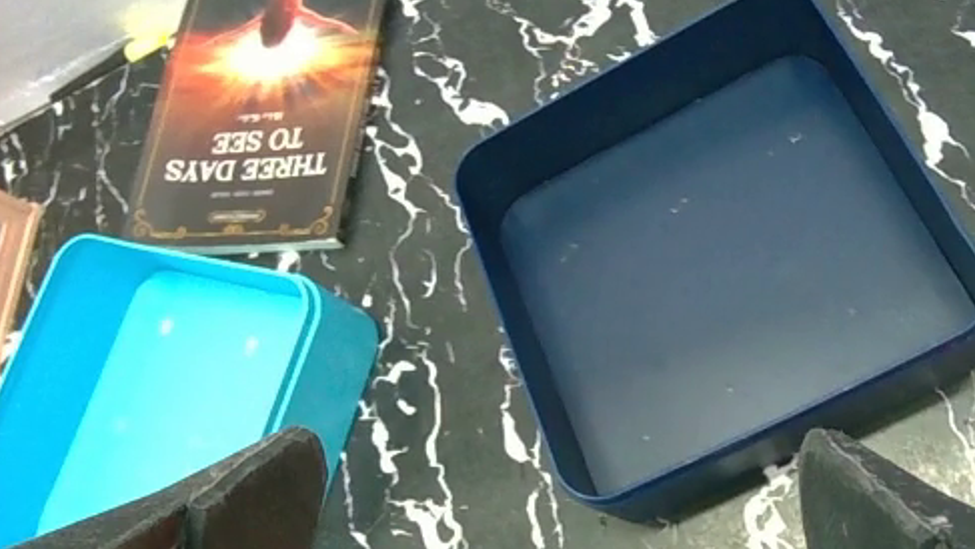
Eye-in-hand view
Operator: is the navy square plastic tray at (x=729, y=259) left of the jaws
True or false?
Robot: false
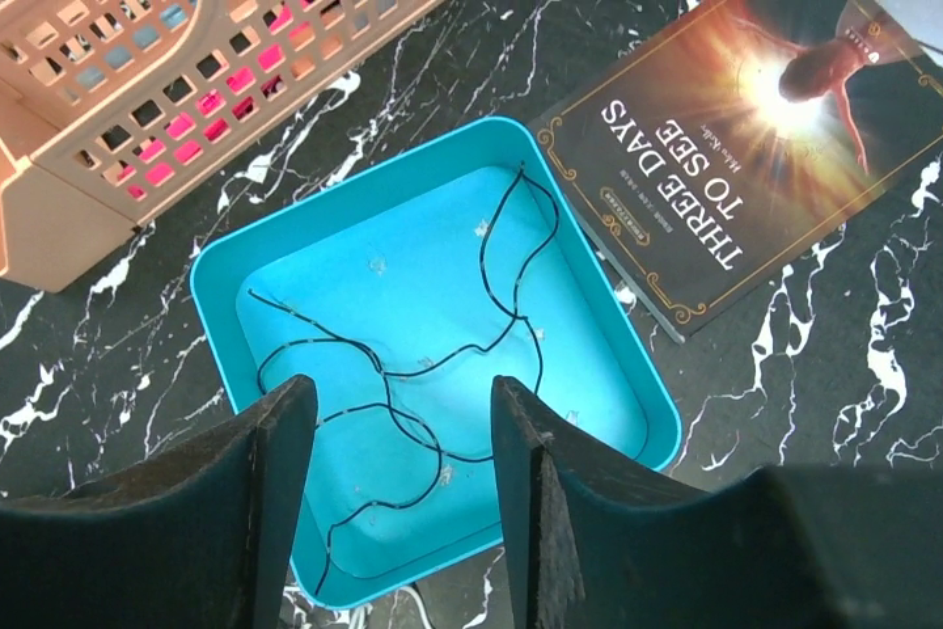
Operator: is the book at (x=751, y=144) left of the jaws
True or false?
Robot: false
